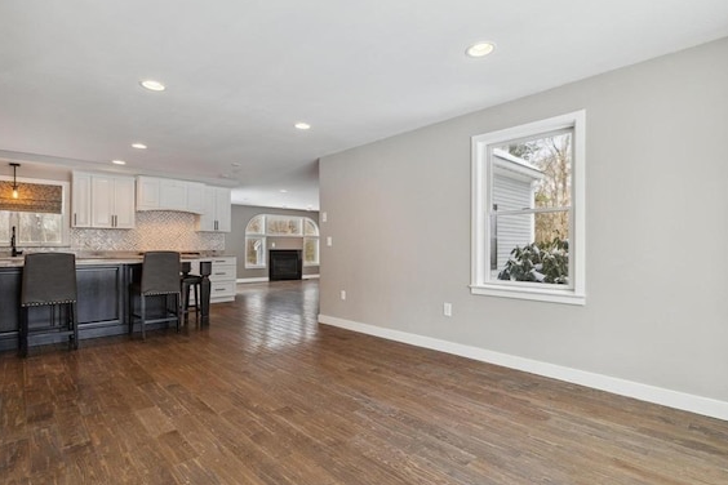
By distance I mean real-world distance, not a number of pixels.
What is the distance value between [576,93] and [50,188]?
7.70 meters

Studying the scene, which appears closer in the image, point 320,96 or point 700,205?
point 700,205

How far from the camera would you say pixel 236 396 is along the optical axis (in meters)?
2.82

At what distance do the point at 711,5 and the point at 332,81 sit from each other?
7.83ft

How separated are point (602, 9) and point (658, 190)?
1.31 metres

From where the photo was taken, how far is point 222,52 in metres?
2.69

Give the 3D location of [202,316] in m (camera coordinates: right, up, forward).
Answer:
(-2.34, -1.07, 5.62)

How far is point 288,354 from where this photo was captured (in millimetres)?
3946

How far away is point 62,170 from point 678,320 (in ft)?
26.9

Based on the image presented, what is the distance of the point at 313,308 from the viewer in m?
6.84

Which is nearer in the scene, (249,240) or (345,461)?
(345,461)

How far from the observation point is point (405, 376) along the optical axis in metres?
3.30

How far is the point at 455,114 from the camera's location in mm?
3886

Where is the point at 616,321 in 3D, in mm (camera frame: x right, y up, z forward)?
(1883, -593, 2897)

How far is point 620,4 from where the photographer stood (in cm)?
214

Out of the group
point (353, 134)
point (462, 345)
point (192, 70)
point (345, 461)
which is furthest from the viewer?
point (353, 134)

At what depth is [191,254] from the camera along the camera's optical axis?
792 centimetres

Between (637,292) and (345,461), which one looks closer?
(345,461)

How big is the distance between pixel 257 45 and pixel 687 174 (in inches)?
118

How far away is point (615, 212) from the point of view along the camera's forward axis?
2.92 metres

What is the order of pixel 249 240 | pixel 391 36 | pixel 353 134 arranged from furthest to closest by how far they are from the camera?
pixel 249 240 > pixel 353 134 > pixel 391 36

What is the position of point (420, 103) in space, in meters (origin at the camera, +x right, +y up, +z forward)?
(0.52, 1.28, 3.62)

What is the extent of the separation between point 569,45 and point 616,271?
164 cm
